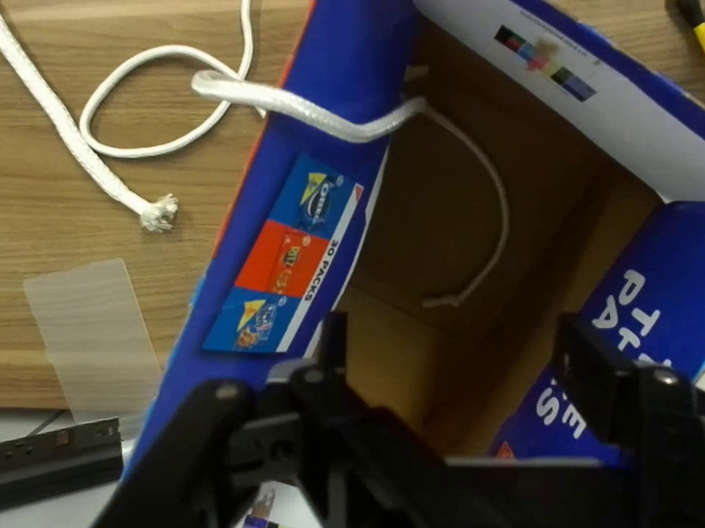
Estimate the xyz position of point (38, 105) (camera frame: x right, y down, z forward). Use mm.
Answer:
(-242, -122, 418)

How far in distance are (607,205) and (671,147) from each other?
0.151 m

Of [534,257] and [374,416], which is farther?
[534,257]

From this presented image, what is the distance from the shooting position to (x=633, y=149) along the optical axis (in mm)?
204

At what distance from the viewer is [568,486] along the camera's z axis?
90mm

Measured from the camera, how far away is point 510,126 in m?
0.380

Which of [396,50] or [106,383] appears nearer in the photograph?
[396,50]

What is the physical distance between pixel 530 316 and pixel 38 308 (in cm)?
39.5

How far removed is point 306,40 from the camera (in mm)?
167

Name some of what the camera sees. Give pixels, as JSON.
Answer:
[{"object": "thin white rope", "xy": [316, 117]}]

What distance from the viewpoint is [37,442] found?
1.338 ft

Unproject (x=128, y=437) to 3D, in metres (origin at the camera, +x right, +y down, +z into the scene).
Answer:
(-0.173, 0.135, 0.418)

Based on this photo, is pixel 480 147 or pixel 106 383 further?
pixel 106 383

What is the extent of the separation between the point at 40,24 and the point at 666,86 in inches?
16.73

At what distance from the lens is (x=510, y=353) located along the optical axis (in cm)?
35.1

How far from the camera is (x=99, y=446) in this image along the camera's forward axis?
40.9 cm

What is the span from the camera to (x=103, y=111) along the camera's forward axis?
413 mm

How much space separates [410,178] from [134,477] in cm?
33.2
